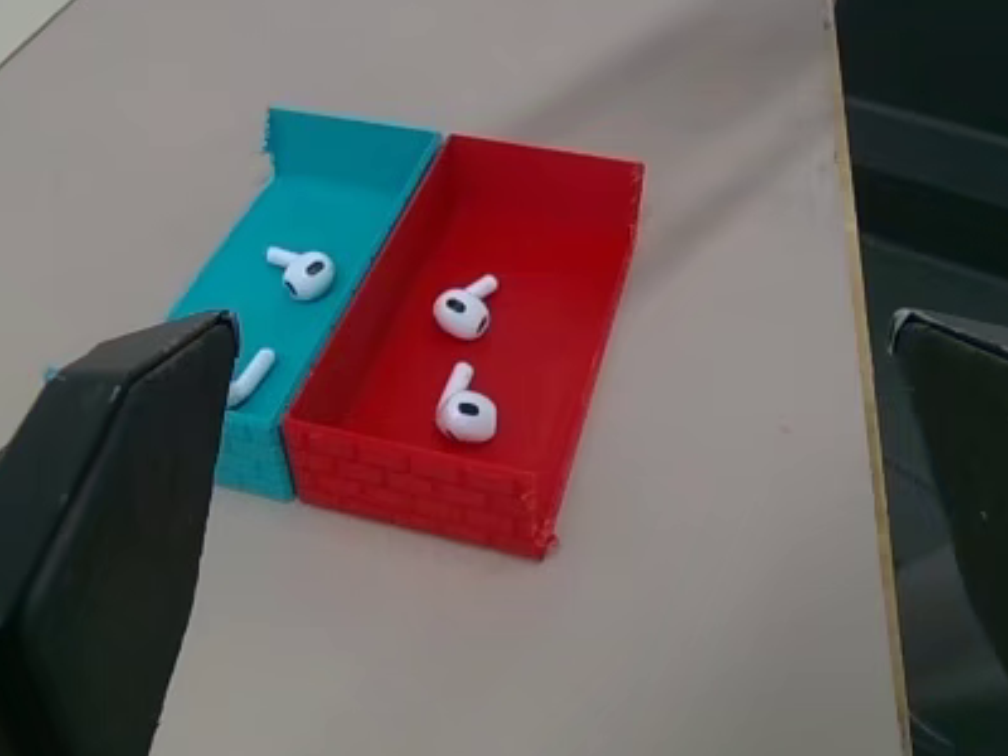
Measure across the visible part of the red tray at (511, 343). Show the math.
Physical size ≈ 7.7 cm
Edges: (354, 300), (598, 367)
Size in pixels = √((598 - 354)² + (367 - 300)²) = 253 px
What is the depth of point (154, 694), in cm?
7.8
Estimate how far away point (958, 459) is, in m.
0.09
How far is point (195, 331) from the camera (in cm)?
9.3
